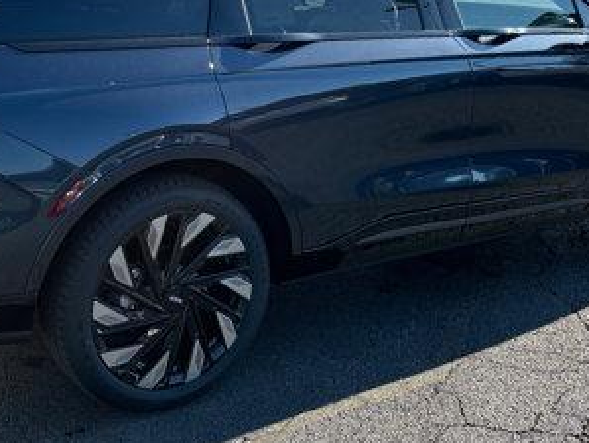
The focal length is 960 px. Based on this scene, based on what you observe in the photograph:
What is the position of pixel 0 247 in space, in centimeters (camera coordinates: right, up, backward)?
(-89, -8, -289)

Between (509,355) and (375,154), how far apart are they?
37.7 inches

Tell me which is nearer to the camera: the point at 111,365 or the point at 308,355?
the point at 111,365

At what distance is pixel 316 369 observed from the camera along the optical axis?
12.2ft

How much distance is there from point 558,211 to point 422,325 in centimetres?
85

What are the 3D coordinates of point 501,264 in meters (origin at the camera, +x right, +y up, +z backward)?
(1.02, -0.21, -4.80)

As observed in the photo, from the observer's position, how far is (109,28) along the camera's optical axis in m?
3.12

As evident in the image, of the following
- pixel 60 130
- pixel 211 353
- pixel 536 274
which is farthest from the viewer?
pixel 536 274

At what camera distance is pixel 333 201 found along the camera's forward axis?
3.59 meters

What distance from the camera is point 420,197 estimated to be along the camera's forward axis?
3.82 metres

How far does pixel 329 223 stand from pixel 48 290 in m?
1.09

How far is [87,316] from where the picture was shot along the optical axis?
3.11 m

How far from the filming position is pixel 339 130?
11.6 ft

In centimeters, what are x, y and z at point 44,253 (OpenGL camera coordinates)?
(-78, -10, -297)

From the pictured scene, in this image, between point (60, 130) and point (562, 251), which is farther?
point (562, 251)

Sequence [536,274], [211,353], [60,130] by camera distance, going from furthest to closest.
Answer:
[536,274] → [211,353] → [60,130]

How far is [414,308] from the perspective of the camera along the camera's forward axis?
168 inches

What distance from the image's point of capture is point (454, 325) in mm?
4101

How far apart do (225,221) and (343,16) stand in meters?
0.95

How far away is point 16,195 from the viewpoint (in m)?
2.87

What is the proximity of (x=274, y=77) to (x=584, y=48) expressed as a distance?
65.1 inches

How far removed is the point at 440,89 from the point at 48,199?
5.45ft

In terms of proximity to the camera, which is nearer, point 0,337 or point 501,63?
point 0,337
